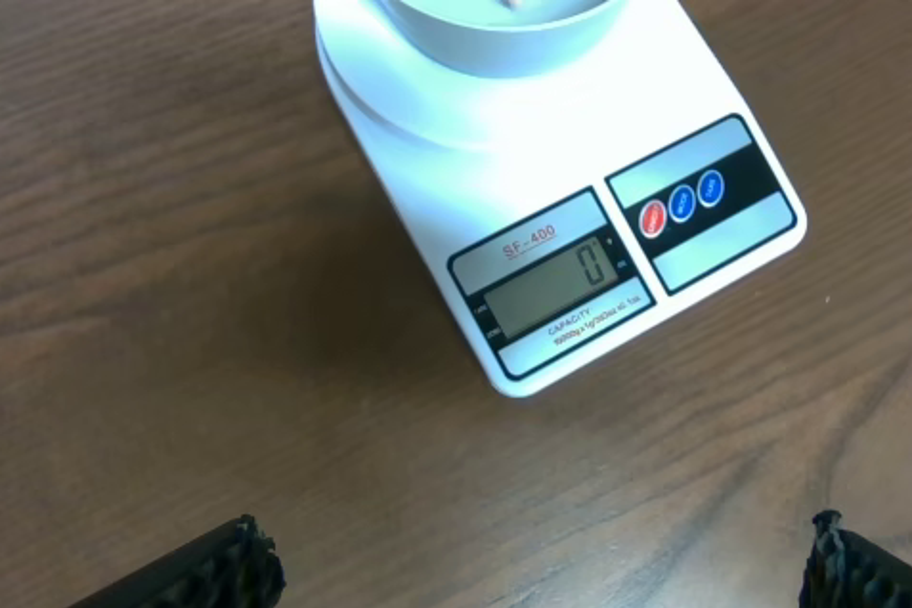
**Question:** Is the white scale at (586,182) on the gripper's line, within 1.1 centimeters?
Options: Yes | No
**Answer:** No

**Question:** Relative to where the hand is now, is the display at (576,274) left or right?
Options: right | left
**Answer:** right

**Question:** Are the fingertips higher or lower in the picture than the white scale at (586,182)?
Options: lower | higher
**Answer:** lower

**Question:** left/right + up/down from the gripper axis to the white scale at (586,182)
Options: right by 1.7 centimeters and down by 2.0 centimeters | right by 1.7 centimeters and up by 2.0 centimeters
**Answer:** right by 1.7 centimeters and up by 2.0 centimeters

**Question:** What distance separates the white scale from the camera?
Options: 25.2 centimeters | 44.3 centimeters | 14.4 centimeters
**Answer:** 25.2 centimeters

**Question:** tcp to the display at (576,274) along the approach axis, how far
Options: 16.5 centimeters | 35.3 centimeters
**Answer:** 16.5 centimeters

